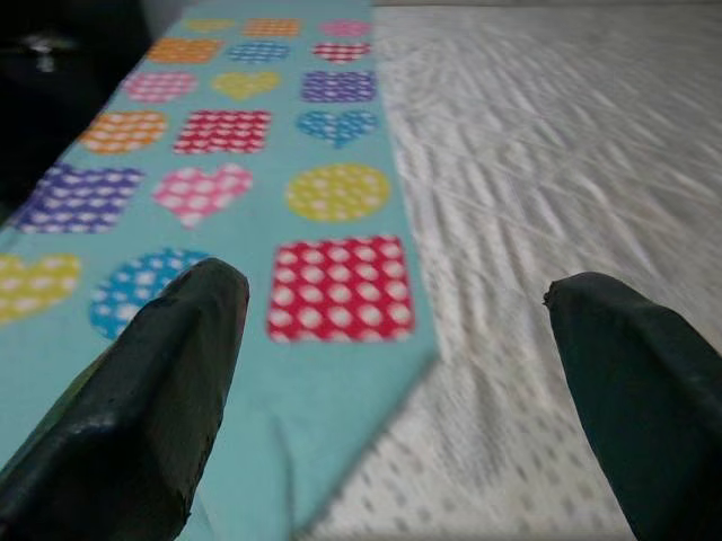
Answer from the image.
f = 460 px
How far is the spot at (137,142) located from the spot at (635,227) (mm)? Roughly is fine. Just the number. 688
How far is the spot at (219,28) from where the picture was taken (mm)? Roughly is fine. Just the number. 1066
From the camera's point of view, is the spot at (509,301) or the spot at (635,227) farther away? spot at (635,227)
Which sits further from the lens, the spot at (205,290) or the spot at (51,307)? spot at (51,307)
